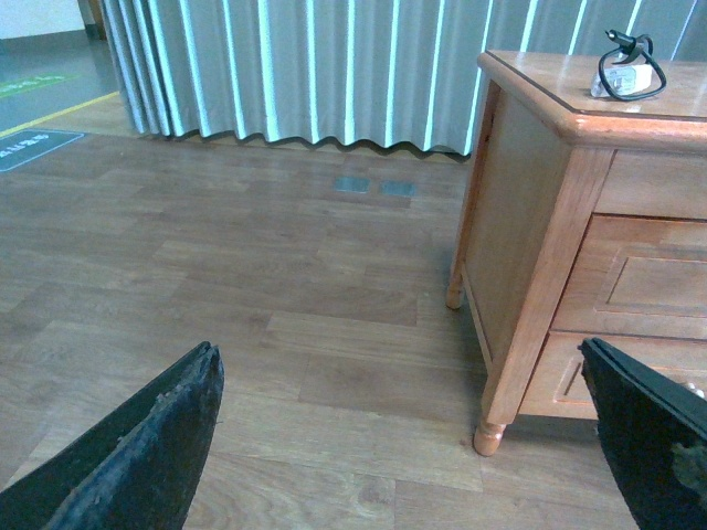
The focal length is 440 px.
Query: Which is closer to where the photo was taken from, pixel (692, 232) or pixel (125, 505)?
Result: Pixel (125, 505), I think.
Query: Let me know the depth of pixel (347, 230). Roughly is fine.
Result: Somewhere near 1341 mm.
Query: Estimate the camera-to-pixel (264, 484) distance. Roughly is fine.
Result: I'd estimate 639 mm.
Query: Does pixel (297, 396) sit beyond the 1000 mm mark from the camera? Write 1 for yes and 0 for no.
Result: 0
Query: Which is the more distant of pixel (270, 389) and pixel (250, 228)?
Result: The more distant is pixel (250, 228).
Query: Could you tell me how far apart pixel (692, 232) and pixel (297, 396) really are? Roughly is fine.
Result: I'd say 617 mm.
